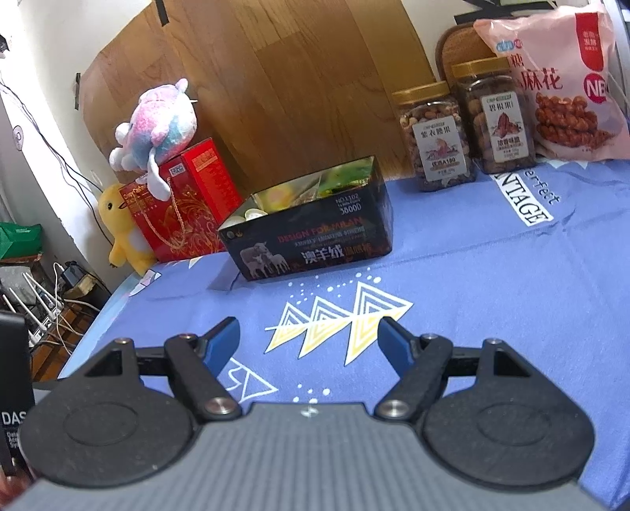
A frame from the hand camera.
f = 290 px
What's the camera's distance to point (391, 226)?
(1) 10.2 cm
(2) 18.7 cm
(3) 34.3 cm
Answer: 3
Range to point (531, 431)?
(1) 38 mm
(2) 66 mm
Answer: 1
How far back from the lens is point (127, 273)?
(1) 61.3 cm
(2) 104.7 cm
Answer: 1
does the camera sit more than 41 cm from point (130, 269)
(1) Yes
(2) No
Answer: 1
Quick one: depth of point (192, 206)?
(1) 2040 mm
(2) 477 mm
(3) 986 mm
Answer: 2
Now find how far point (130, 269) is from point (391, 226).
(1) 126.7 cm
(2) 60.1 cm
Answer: 2
